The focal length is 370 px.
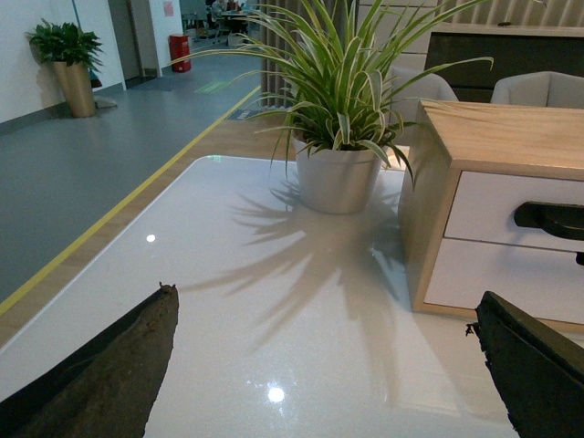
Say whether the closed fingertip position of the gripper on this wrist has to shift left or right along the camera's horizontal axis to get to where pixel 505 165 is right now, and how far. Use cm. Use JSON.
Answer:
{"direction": "right", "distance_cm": 20.0}

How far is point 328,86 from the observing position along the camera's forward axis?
0.575 metres

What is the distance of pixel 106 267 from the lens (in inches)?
21.26

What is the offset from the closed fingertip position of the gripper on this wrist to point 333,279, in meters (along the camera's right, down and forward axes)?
(0.052, 0.059, 0.429)

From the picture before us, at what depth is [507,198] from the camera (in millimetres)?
368

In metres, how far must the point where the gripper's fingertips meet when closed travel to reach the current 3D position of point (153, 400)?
0.049

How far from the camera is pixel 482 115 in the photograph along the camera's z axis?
51.0 centimetres

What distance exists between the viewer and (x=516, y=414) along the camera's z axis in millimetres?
84

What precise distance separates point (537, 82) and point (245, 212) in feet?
3.814

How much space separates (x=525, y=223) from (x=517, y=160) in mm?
66

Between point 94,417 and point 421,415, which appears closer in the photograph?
point 94,417

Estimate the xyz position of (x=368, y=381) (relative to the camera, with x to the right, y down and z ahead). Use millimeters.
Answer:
(82, 169, 388)

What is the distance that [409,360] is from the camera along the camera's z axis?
41.1 cm

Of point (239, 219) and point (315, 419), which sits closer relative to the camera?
point (315, 419)

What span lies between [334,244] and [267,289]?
0.156m

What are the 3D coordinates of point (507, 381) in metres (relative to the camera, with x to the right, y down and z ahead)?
(0.052, 0.038, 0.087)

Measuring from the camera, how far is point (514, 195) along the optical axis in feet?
1.197

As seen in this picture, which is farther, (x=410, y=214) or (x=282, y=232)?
(x=282, y=232)

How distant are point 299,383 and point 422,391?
0.425 ft

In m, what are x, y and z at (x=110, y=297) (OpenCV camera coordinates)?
(-0.244, 0.098, 0.488)

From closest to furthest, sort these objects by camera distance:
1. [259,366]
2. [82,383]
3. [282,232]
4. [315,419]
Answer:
1. [82,383]
2. [315,419]
3. [259,366]
4. [282,232]

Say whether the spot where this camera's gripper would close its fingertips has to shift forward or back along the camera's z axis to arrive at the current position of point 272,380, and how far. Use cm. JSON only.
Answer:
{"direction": "forward", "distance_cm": 28.6}

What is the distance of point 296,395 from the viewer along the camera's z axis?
1.223 feet

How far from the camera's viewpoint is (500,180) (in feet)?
1.180

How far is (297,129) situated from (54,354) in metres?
0.472

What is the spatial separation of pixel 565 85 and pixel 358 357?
1.316 metres

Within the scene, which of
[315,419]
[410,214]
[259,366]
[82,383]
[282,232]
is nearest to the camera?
[82,383]
